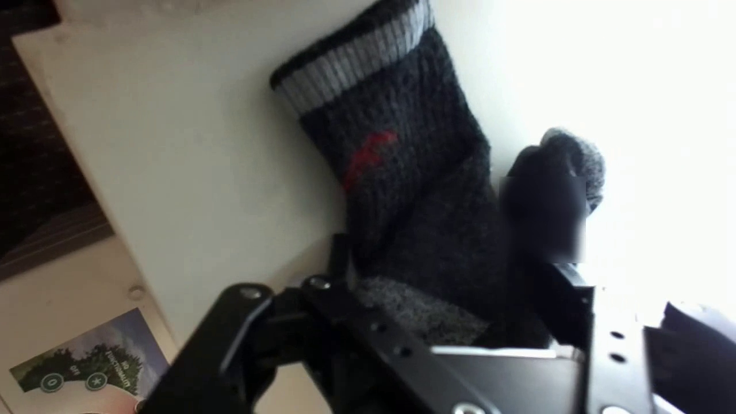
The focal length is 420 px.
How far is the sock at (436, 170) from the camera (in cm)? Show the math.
Real span ≈ 5.9 cm
Edges: (345, 209), (490, 148)
Apparent span = √((490 - 345)² + (209 - 148)²) = 157 px
Distance from the camera = focal length · real span / apparent span = 420 · 5.9 / 157 = 15.8 cm
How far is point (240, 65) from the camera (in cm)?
13.3
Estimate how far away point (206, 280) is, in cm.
14.0
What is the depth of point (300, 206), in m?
0.149
